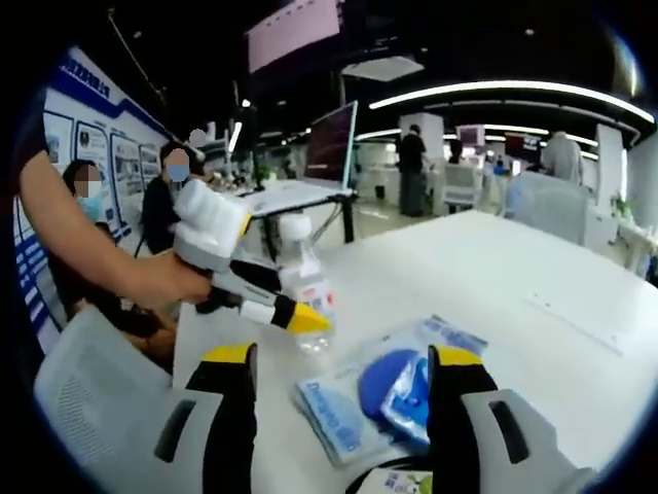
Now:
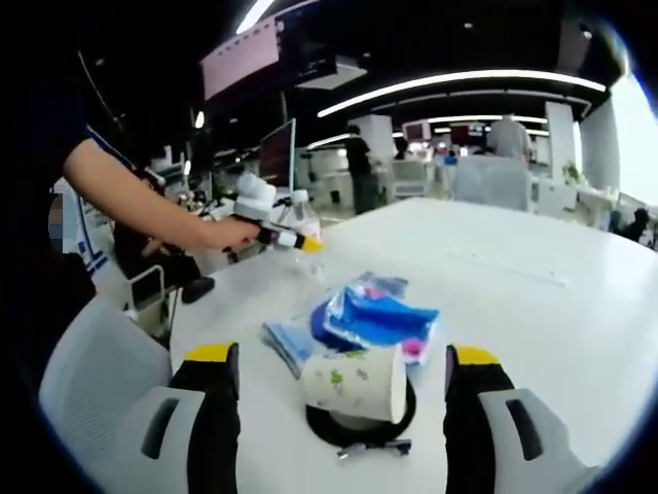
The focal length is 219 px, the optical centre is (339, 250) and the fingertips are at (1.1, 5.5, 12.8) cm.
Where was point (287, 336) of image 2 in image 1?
[326, 405]
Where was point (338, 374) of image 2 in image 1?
out of view
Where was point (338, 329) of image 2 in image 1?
[401, 418]
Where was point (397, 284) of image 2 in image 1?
[475, 345]
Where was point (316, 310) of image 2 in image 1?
[368, 369]
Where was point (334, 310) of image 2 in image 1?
[401, 389]
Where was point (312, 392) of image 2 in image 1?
out of view
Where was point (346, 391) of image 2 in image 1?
out of view
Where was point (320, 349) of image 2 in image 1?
[370, 432]
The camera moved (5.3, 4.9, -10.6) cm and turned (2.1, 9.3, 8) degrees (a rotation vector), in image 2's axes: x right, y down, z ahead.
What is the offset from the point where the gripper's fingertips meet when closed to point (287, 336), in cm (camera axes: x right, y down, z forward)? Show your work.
Match in image 1: (326, 405)
Lens distortion: too large to triangulate
Depth by eye ≈ 28.2 cm
Right of the camera ≈ -7.3 cm
Down from the camera ≈ 11.9 cm
Offset = (right, down, depth) - fingertips = (-7.3, 11.9, 28.2) - (1.1, 5.5, 12.8) = (-8.4, 6.4, 15.4) cm
If I closed now, would that point be between the fingertips? no
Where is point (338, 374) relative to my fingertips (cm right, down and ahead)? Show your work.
Match in image 1: out of view, so can't triangulate
Depth by eye ≈ 15.2 cm
Right of the camera ≈ -0.1 cm
Down from the camera ≈ 9.7 cm
Offset = (right, down, depth) - fingertips = (-0.1, 9.7, 15.2) - (1.1, 5.5, 12.8) = (-1.2, 4.2, 2.4) cm
If I closed now, would that point be between the fingertips? no
